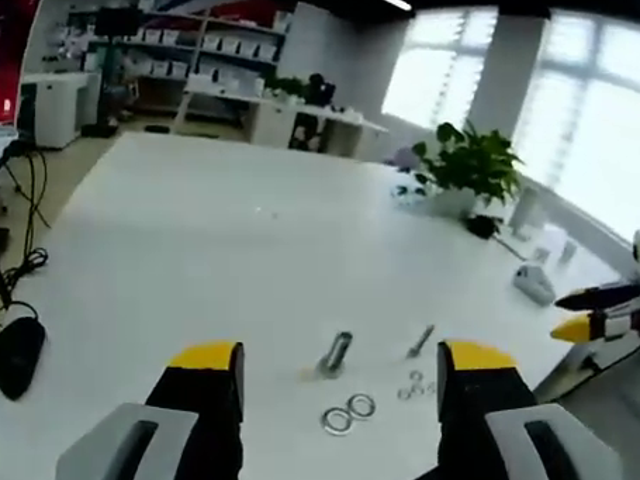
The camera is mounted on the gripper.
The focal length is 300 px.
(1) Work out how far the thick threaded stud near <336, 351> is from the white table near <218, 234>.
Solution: Best guess: 0.336 metres.
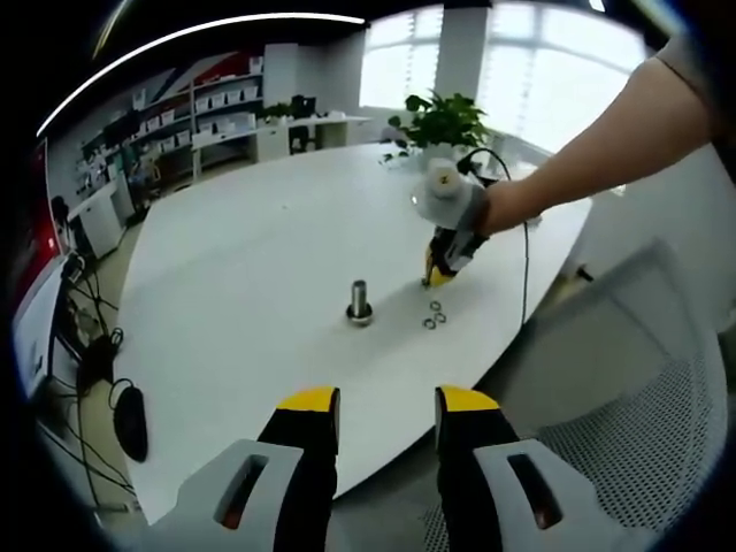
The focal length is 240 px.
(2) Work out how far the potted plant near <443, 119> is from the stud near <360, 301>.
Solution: Best guess: 0.837 metres.
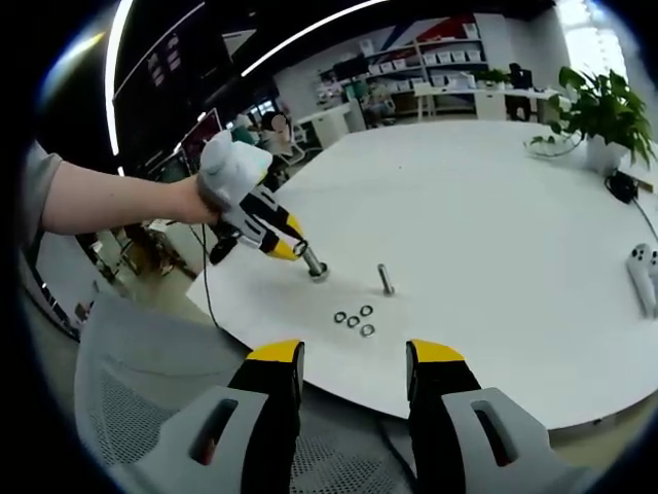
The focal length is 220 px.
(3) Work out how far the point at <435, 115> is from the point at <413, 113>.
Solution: Best guess: 0.597 metres.
